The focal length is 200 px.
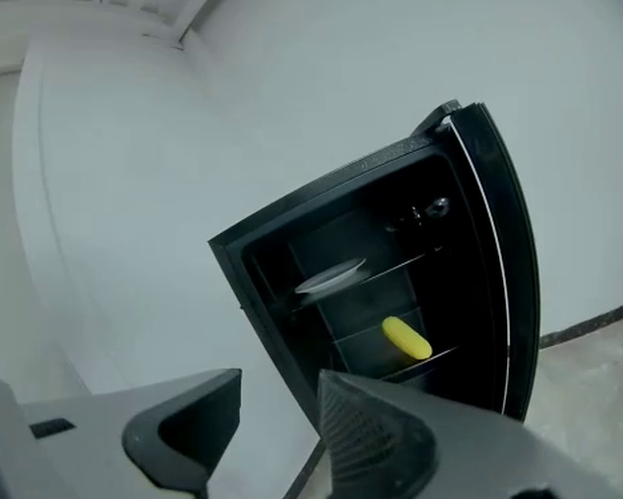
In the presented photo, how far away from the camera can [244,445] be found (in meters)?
0.48

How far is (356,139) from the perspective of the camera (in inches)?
33.54

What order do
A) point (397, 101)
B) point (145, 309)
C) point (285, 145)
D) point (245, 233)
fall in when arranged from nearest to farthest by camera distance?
point (245, 233)
point (145, 309)
point (397, 101)
point (285, 145)

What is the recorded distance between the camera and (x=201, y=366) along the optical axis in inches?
19.79

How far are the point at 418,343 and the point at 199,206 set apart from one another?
0.83 metres

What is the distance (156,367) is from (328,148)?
1.07m

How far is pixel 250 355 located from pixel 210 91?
154.2 centimetres

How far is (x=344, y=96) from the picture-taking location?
0.82 meters

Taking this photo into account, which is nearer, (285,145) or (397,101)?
(397,101)

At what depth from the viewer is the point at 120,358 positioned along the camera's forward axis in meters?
0.33

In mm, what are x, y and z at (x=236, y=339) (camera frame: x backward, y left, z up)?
(-640, 266, -323)

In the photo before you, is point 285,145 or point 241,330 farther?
point 285,145

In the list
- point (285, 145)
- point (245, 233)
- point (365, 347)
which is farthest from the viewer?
point (285, 145)

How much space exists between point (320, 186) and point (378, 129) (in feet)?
2.47

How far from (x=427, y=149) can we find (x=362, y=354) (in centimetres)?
57.9

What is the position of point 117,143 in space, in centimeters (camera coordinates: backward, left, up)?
(-49.6, 67.4, 41.4)

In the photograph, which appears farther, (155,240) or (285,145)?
(285,145)

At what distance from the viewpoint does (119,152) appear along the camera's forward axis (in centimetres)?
49.5

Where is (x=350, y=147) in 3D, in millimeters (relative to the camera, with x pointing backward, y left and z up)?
(-870, -181, 459)

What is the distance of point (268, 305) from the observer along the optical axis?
0.29 meters

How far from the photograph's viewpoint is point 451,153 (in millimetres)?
239

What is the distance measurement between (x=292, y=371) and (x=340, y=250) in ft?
1.19

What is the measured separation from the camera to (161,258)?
530 mm
